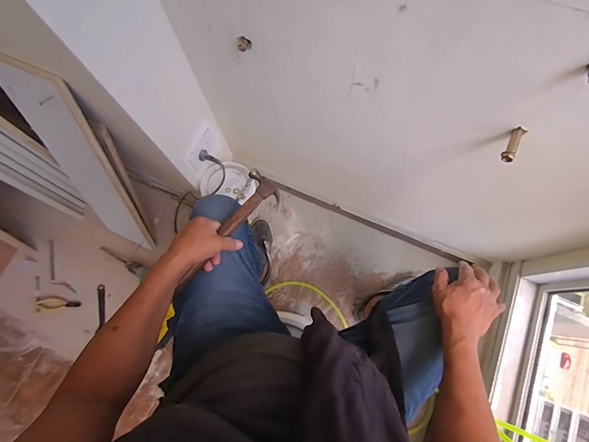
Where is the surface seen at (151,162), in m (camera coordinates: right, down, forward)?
(-0.581, -0.239, 1.159)

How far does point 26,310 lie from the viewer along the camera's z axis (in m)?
1.006

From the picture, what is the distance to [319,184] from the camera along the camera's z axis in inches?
36.43

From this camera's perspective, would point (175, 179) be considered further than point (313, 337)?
Yes

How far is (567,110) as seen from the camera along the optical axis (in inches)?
15.66

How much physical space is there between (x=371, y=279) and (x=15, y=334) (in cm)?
125.8

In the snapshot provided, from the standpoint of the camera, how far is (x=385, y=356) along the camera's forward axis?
19.38 inches

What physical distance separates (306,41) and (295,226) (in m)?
0.676

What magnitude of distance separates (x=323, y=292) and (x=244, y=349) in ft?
2.084

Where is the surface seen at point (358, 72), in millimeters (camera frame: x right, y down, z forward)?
(109, -253, 486)

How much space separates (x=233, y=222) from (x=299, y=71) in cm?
31.8

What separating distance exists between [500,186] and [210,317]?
0.610 m

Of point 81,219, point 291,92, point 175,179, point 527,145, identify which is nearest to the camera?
point 527,145

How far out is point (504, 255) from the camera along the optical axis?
2.762ft

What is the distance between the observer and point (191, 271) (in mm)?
525

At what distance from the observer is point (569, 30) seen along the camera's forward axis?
0.317m

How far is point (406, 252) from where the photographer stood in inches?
42.66

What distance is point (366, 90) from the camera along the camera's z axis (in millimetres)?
514

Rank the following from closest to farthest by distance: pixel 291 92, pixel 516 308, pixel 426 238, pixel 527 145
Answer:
pixel 527 145, pixel 291 92, pixel 516 308, pixel 426 238

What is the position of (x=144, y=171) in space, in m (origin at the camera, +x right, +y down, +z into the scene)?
(-0.602, -0.200, 1.152)

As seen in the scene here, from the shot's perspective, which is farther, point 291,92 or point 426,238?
point 426,238

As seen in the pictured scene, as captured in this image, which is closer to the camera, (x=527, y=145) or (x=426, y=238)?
(x=527, y=145)

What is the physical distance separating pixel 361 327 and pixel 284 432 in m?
0.316
